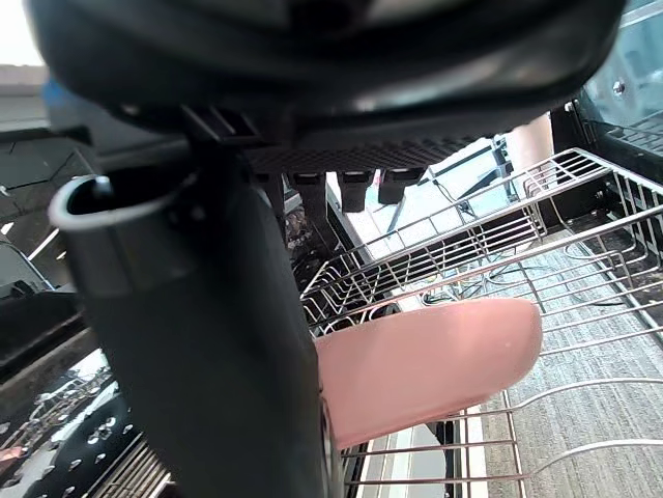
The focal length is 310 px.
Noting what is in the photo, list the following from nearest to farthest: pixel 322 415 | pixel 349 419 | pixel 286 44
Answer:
pixel 286 44 → pixel 322 415 → pixel 349 419

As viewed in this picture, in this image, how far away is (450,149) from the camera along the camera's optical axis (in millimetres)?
80

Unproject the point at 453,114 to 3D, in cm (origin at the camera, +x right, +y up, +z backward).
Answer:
(2.3, 2.7, -6.2)

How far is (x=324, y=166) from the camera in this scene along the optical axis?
0.094m

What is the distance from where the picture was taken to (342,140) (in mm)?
68

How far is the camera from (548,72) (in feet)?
0.177

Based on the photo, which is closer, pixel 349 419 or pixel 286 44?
pixel 286 44

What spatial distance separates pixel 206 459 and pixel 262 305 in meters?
0.032

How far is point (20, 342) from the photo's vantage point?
0.110 meters

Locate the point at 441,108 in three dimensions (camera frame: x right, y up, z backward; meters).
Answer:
(0.020, 0.028, -0.060)

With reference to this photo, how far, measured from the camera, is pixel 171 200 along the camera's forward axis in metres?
0.050

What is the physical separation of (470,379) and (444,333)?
0.021 meters

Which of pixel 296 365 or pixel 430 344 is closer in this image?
pixel 296 365

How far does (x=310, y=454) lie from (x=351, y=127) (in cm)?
7.8

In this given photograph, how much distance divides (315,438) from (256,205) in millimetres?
63

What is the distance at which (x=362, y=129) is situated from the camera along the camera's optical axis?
64 mm

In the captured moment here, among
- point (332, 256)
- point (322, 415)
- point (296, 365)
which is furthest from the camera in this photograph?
point (332, 256)

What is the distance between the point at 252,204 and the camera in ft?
0.217

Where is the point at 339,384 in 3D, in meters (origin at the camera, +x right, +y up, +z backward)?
(0.002, -0.051, -0.124)

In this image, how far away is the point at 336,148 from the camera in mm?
74

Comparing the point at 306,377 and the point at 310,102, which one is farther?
the point at 306,377

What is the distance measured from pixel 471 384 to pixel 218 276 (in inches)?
4.58

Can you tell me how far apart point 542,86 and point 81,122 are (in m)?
0.081
